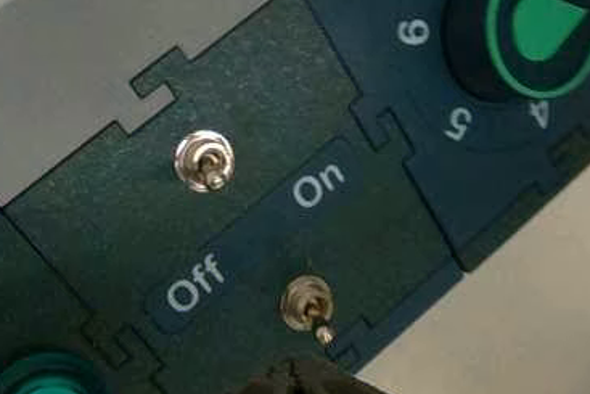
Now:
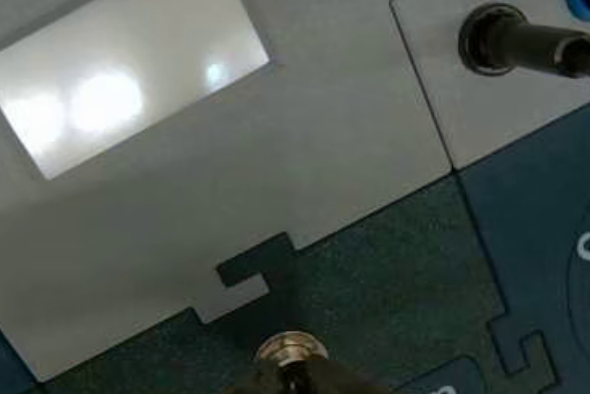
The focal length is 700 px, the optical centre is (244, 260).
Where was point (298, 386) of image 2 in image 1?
on the gripper
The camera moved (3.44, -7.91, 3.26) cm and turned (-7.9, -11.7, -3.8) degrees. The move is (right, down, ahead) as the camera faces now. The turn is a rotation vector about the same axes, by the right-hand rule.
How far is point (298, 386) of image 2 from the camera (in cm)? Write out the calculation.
In image 1: it moves with the camera, so can't triangulate
Depth ≈ 13.0 cm
